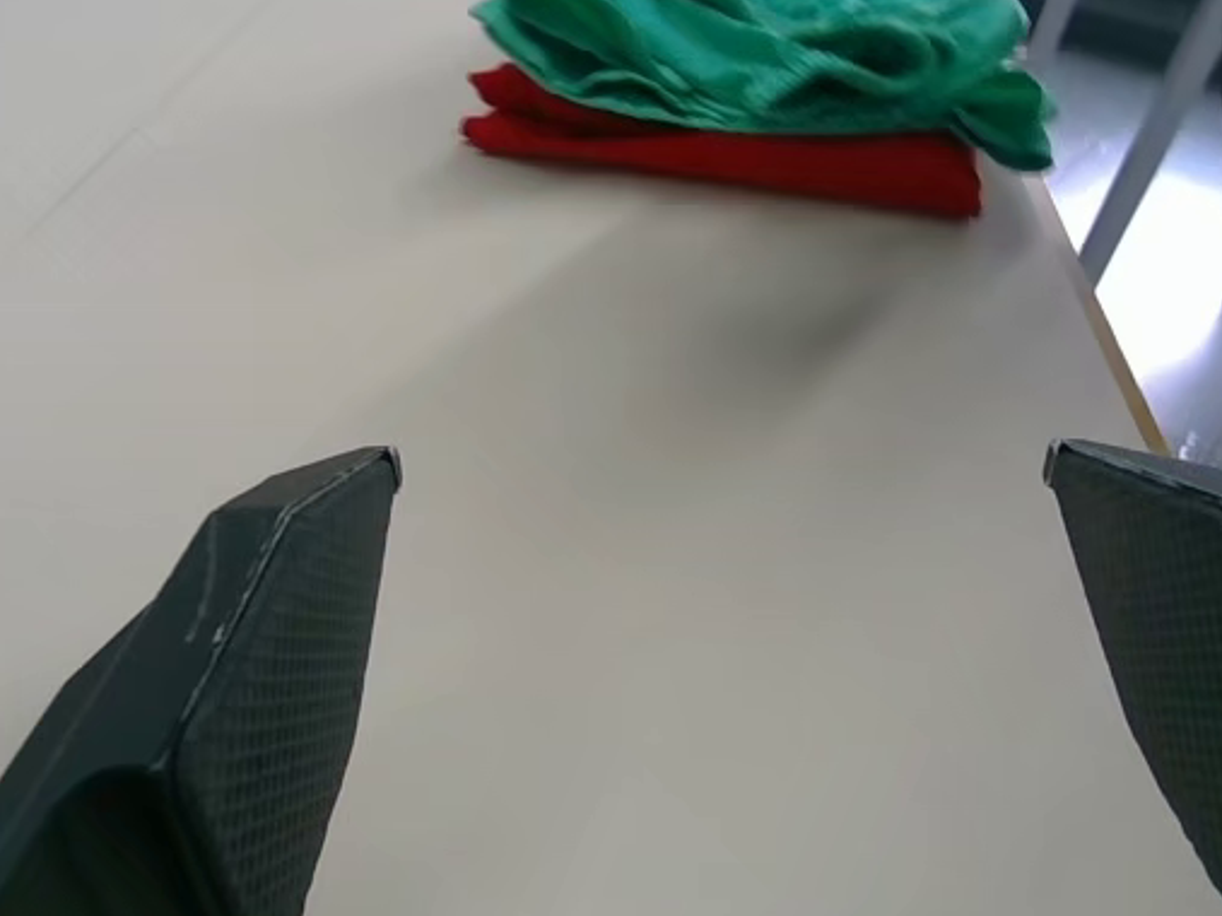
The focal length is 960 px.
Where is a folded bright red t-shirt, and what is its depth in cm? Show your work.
Pixel: (745, 160)
Edges: (491, 108), (979, 186)
Apparent span = sqrt((979 - 491)**2 + (186 - 108)**2) = 494 px
Real span ~ 19.0 cm
Depth = focal length * real span / apparent span = 960 * 19.0 / 494 = 36.9 cm
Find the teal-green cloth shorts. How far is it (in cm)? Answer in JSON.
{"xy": [779, 34], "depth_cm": 36.7}
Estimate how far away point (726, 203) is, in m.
0.34
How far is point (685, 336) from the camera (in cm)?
28.3
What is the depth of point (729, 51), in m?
0.38
